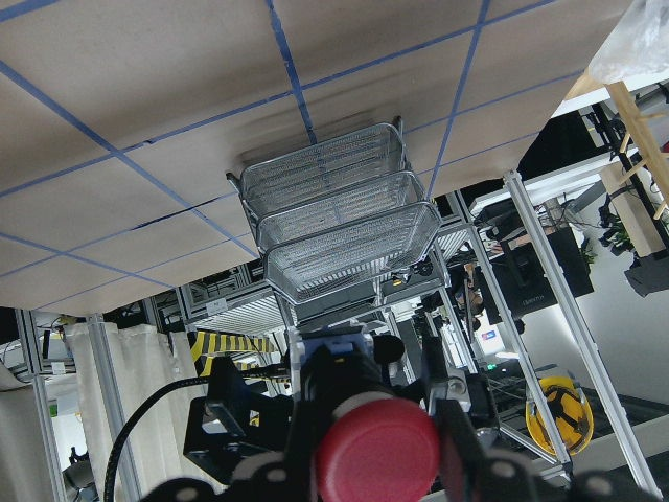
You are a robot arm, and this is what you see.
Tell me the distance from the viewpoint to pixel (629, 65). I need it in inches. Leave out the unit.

33.7

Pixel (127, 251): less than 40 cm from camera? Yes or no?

No

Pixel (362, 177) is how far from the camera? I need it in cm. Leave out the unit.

91.8

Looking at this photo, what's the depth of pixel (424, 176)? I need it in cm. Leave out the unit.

109.1

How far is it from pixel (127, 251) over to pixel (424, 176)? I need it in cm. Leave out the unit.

64.9

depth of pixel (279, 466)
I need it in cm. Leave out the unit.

11.3

